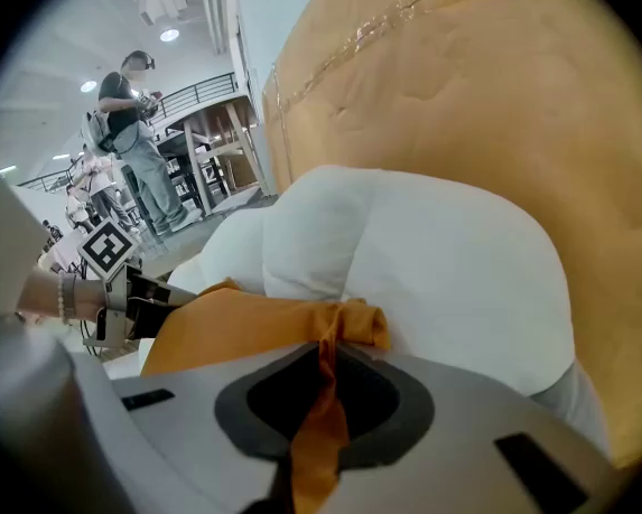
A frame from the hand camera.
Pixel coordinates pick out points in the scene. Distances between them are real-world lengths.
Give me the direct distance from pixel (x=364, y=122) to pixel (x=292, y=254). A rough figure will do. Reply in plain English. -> The actual distance between pixel (x=364, y=122) and pixel (x=292, y=254) is close to 11 inches.
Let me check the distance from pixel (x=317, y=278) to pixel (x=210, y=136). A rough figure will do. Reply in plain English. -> The distance separating pixel (x=317, y=278) and pixel (x=210, y=136) is roughly 89 inches.
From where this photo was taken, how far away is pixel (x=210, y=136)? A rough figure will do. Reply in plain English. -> The distance between the lens and pixel (x=210, y=136) is 59 inches.
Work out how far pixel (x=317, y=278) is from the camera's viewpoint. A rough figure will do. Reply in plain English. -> Seen from the camera, pixel (x=317, y=278) lies at a depth of 9 inches.
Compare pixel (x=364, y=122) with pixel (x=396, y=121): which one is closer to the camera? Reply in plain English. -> Of pixel (x=364, y=122) and pixel (x=396, y=121), the camera is closer to pixel (x=396, y=121).
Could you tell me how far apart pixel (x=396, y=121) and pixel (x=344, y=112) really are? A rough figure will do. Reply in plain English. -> Going straight from pixel (x=396, y=121) to pixel (x=344, y=112) covers 6 inches.
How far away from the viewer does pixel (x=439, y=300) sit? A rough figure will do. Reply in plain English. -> The range from the camera to pixel (x=439, y=300) is 4 inches.
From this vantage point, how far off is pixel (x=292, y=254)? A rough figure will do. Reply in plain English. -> The camera sees pixel (x=292, y=254) at a depth of 10 inches.
